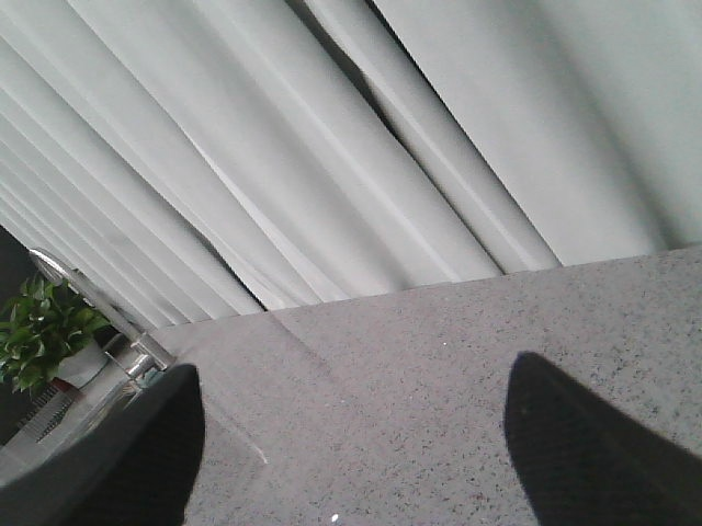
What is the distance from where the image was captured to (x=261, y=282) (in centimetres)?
101.4

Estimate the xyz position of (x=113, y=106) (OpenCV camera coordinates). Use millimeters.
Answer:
(-365, -219, 818)

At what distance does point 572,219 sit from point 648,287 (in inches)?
3.56

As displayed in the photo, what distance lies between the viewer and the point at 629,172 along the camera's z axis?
46.9 centimetres

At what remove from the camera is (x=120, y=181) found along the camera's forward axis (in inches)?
40.96

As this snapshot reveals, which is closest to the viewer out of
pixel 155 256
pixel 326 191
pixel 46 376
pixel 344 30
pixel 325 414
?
pixel 344 30

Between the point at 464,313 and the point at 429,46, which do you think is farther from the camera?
the point at 464,313

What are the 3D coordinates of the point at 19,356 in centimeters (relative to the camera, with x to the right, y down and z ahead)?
(-97.3, 30.4, 157.0)

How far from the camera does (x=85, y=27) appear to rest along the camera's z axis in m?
0.75

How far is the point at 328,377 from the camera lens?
0.70m

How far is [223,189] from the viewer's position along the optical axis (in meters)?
0.86

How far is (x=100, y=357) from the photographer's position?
170.8 cm

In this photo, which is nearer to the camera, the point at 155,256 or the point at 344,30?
the point at 344,30

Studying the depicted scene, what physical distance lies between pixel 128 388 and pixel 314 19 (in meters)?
1.14

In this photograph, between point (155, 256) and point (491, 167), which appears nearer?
point (491, 167)

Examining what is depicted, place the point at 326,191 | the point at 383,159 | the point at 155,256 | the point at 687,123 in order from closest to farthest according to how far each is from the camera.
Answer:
the point at 687,123 < the point at 383,159 < the point at 326,191 < the point at 155,256

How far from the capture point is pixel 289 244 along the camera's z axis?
2.731 ft

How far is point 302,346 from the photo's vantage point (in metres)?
0.83

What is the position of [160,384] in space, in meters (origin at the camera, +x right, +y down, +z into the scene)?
(-0.036, 0.025, 0.101)

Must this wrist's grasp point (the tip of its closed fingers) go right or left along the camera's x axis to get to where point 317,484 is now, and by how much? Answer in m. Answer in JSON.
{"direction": "left", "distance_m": 0.038}

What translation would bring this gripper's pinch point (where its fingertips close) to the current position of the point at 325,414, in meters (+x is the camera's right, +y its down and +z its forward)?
(-0.035, 0.158, 0.510)

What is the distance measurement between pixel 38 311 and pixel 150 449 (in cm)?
183.8

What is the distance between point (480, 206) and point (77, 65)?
2.061 feet

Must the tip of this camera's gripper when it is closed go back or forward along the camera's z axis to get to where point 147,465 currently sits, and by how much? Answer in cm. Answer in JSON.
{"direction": "back", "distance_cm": 3.0}

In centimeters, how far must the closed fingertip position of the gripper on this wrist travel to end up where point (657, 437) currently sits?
5.8

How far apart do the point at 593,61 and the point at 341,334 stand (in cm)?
48.2

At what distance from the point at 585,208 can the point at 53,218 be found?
1.38 m
